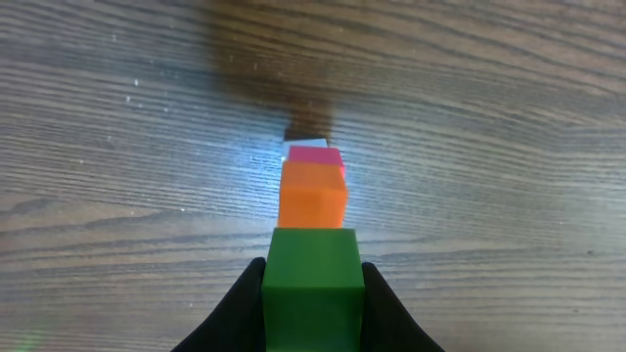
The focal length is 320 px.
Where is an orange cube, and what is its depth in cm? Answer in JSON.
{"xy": [314, 190], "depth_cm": 12.5}
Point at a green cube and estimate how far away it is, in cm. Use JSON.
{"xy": [314, 286], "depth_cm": 7.9}
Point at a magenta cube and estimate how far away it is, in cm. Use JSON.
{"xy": [307, 154], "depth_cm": 15.1}
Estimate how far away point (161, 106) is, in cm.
17.8
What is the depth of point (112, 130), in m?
0.182
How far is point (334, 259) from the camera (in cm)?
8.8
